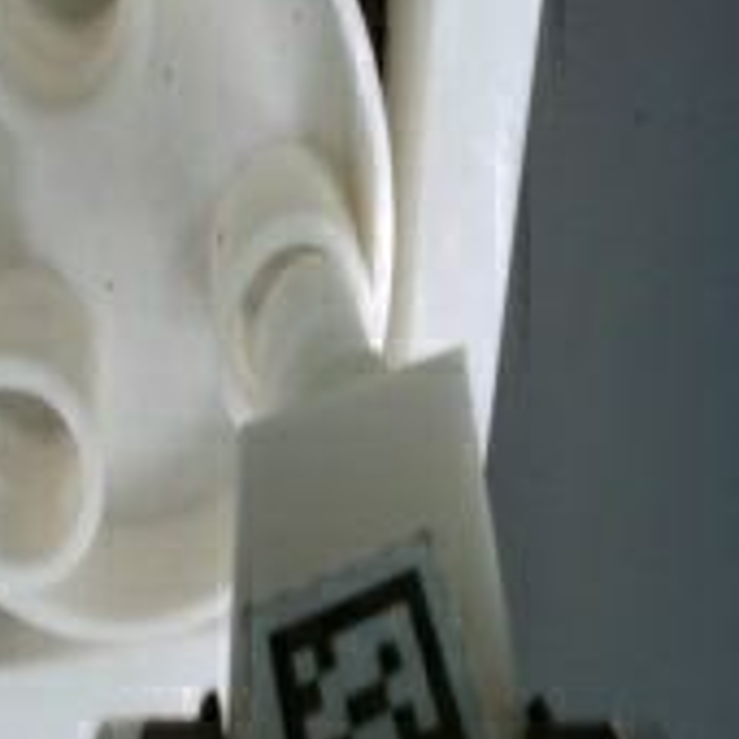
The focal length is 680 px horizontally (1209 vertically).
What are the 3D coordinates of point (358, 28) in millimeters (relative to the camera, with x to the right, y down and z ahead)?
(-2, -33, 118)

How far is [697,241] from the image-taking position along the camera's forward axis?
0.187m

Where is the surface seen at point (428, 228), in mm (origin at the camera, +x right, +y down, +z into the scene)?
(11, -15, 133)

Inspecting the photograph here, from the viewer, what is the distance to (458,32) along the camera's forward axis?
12.2 cm

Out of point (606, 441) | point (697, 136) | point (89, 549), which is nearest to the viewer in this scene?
point (89, 549)

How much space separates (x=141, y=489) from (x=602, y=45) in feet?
0.399

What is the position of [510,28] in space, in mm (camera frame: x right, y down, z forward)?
(25, -34, 123)

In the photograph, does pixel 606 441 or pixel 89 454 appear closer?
pixel 89 454

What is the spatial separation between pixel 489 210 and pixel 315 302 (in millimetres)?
47

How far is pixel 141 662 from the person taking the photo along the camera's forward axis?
153mm

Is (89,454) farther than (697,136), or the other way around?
(697,136)

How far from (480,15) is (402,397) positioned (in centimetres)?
5.3

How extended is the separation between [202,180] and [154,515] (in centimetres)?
5.0

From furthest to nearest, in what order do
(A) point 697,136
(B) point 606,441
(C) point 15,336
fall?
(B) point 606,441 → (A) point 697,136 → (C) point 15,336

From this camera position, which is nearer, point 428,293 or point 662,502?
point 428,293

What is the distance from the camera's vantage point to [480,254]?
0.447 feet

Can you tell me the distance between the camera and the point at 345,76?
132 millimetres

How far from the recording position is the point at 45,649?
148 millimetres

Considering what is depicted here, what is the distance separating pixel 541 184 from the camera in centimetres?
17.1

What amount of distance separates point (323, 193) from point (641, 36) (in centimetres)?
8.1

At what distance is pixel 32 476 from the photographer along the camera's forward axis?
14.7cm

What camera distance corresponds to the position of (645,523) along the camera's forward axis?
0.216 metres

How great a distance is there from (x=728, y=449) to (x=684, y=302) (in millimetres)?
39
